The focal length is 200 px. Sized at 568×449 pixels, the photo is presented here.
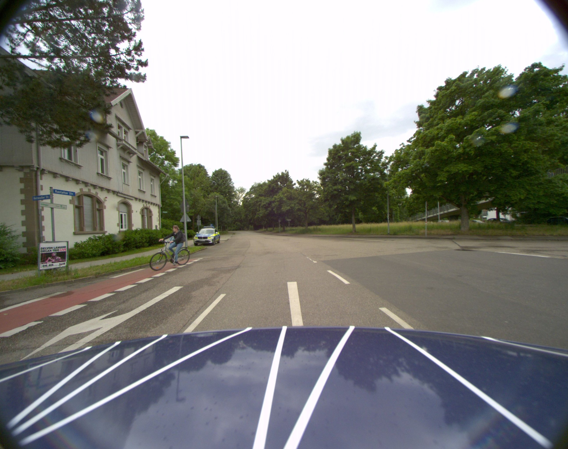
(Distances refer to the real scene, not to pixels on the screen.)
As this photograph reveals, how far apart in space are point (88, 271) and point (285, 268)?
25.8ft

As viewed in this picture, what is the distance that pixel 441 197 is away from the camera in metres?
18.8

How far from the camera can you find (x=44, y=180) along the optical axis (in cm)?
1034

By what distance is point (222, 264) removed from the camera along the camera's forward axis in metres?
9.05

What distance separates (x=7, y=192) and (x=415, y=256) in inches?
759

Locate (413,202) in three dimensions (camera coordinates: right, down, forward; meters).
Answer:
(14.40, -2.68, 22.31)

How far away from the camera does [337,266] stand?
24.8ft

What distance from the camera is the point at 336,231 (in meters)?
32.1

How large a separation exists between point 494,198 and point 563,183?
471cm

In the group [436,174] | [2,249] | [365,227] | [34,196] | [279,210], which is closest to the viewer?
[2,249]

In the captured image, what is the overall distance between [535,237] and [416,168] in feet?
31.7

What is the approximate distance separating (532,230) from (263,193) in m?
47.3

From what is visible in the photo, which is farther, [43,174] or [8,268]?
[43,174]

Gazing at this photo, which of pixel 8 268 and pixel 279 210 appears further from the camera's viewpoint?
pixel 279 210

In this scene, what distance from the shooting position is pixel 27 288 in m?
5.93

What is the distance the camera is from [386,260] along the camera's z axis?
8153 mm

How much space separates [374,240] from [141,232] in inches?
803

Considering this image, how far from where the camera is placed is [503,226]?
1819 centimetres

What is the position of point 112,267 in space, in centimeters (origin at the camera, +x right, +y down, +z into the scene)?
(-742, 174, 856)

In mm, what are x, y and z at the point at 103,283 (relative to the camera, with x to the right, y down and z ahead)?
(-6139, 1910, 6753)

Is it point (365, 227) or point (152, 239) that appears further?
point (365, 227)

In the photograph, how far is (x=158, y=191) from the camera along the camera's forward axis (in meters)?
25.1

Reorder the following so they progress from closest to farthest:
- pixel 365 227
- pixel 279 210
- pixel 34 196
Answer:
pixel 34 196
pixel 365 227
pixel 279 210
